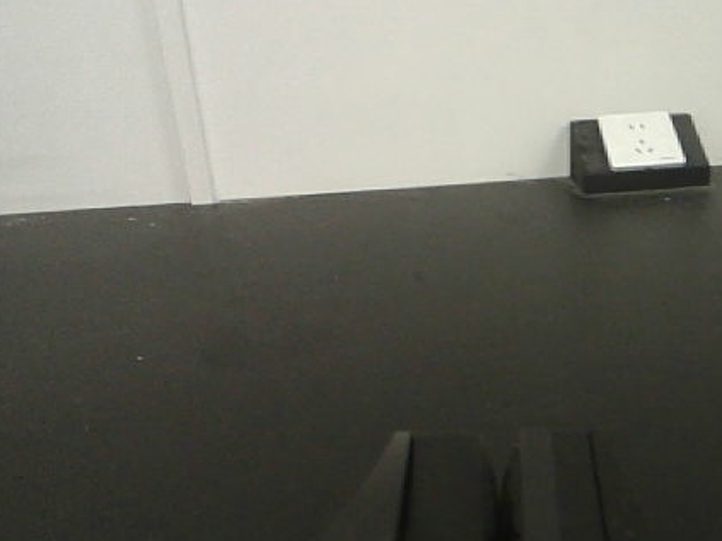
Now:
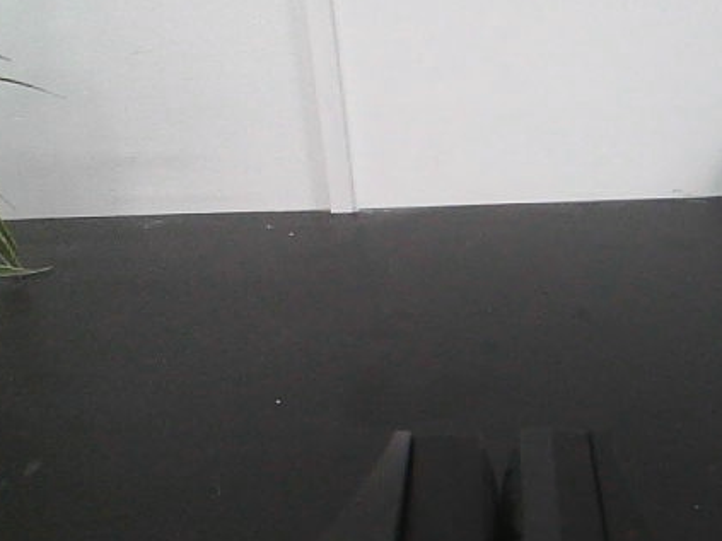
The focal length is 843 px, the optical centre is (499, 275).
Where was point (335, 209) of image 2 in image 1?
[195, 201]
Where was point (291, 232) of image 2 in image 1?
[153, 225]
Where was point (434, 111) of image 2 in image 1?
[286, 109]
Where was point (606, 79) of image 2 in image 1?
[441, 76]
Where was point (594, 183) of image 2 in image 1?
[438, 170]
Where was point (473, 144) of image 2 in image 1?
[324, 138]
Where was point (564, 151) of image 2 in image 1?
[408, 141]
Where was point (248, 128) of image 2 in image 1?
[106, 129]
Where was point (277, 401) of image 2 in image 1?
[142, 362]
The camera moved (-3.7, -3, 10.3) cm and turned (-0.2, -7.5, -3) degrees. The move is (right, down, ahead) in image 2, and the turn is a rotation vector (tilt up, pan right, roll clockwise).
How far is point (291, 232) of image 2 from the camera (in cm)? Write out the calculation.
Same point in image 1: (153, 225)
Lens distortion: small
Without the rotation = (153, 225) rotated by (0.2, 7.5, 3) degrees = (279, 210)
Shift in y = 210 − 232 = -22 px
Pixels from centre = 210 − 275 = -65 px
Depth = (focal length × move down − pixels from centre × move ahead) ÷ shift = (843 × (-3) − (-65) × 10.3) ÷ (-22) = (-2529 − (-669.5)) ÷ (-22) = -1859.5 ÷ (-22) = 84.5 cm
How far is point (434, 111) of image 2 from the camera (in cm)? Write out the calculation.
Same point in image 1: (286, 109)
Lens distortion: small
Without the rotation = (286, 109) rotated by (0.2, 7.5, 3) degrees = (409, 102)
Shift in x = 409 − 434 = -25 px
Pixels from centre = 409 − 499 = -90 px
Depth = (focal length × move right − pixels from centre × move ahead) ÷ shift = (843 × (-3.7) − (-90) × 10.3) ÷ (-25) = (-3119.1 − (-927)) ÷ (-25) = -2192.1 ÷ (-25) = 87.7 cm
